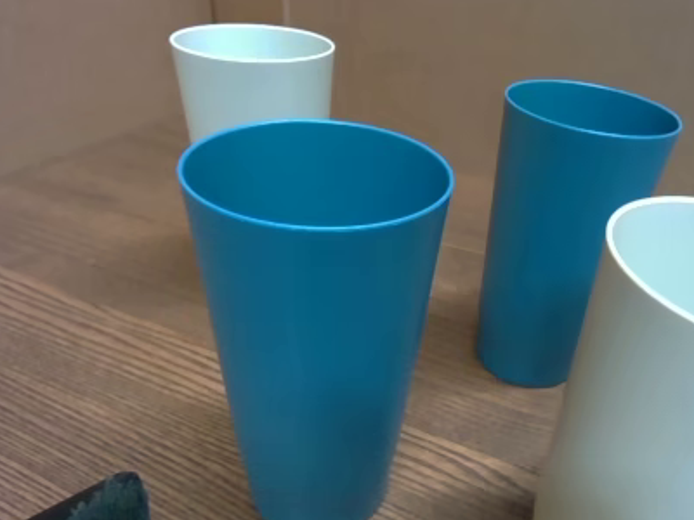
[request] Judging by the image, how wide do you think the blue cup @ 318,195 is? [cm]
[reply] roughly 7.4 cm
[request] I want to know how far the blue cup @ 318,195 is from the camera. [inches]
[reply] roughly 9.3 in
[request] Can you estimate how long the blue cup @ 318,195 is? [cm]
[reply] roughly 16.6 cm
